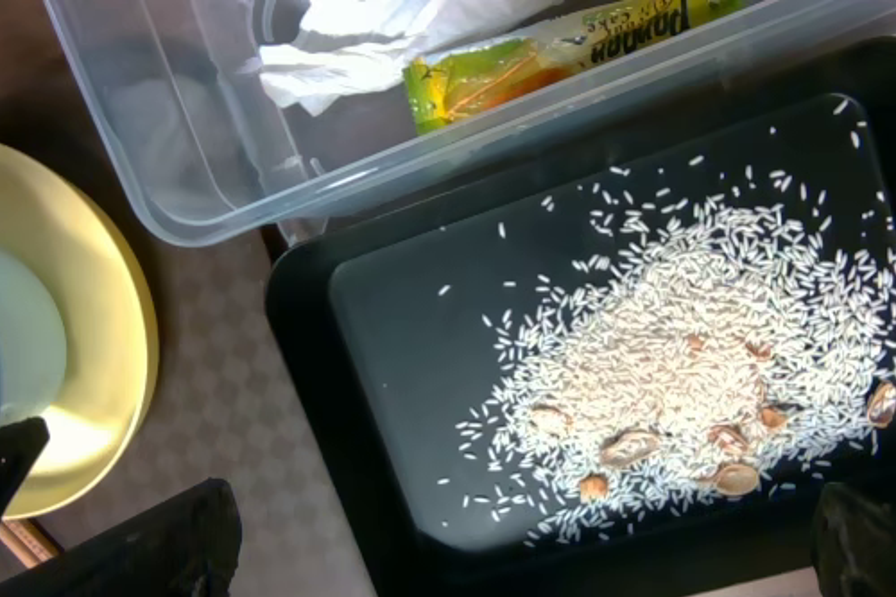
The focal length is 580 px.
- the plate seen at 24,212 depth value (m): 0.279
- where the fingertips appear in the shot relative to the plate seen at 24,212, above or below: below
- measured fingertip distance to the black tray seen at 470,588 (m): 0.215
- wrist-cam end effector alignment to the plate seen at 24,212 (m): 0.241 to the left, 0.003 up
